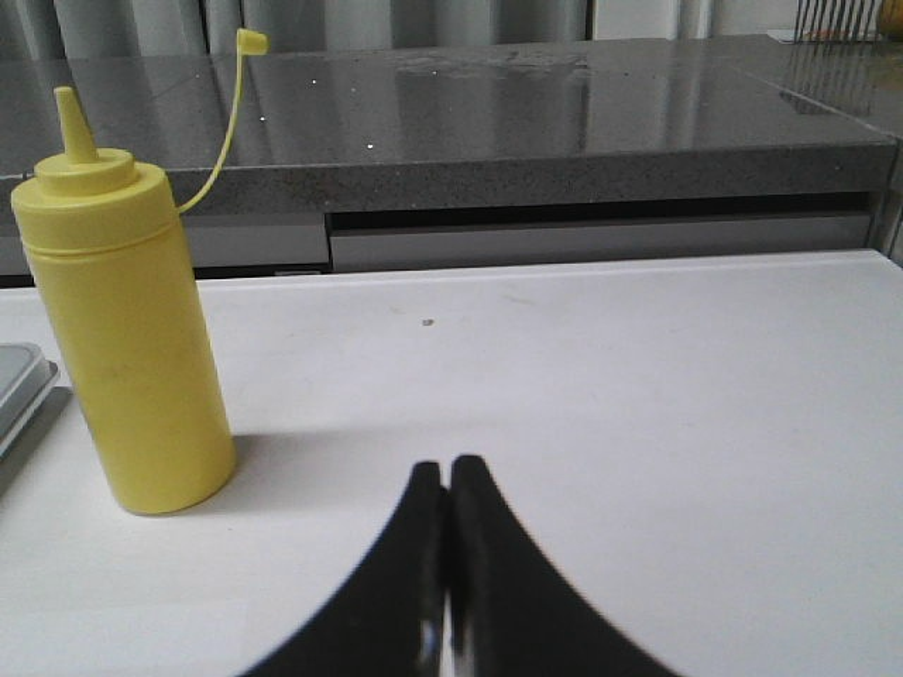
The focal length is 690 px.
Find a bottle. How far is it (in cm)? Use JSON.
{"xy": [105, 246], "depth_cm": 28.0}
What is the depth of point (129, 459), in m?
0.33
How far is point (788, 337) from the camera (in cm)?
47.2
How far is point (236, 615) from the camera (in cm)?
29.7
